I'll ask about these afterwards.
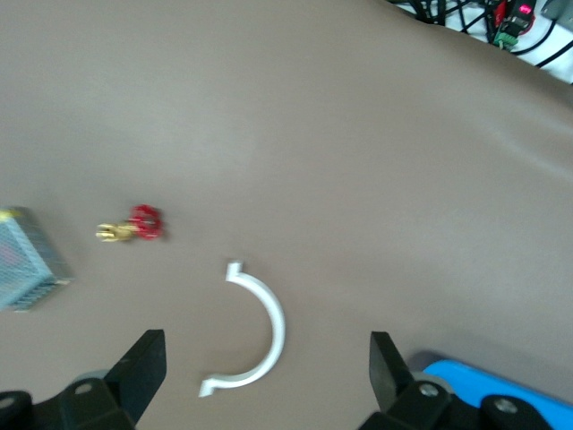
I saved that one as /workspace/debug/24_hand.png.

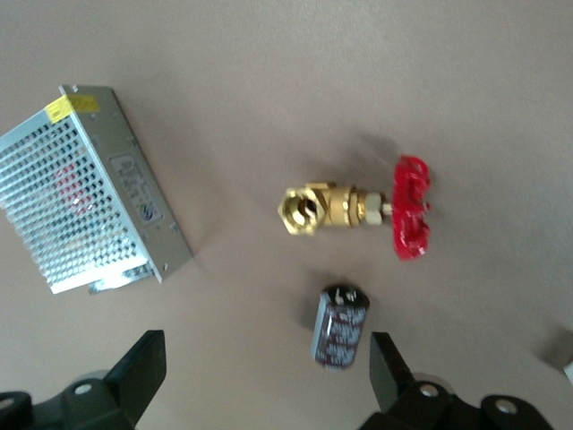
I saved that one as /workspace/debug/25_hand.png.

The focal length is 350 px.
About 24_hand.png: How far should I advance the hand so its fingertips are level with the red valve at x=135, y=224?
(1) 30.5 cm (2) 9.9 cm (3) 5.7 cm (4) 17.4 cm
(1) 30.5 cm
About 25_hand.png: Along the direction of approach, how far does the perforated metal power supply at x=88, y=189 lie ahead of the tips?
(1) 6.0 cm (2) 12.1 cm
(1) 6.0 cm
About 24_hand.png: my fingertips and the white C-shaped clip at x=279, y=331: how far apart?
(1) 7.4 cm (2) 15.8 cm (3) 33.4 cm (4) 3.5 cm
(3) 33.4 cm
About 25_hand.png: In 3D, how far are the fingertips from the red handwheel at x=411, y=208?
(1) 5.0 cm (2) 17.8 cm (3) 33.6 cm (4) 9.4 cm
(4) 9.4 cm
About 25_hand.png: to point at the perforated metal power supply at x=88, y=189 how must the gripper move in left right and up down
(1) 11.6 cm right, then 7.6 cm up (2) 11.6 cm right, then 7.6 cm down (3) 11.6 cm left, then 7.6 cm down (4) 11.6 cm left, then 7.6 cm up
(4) 11.6 cm left, then 7.6 cm up
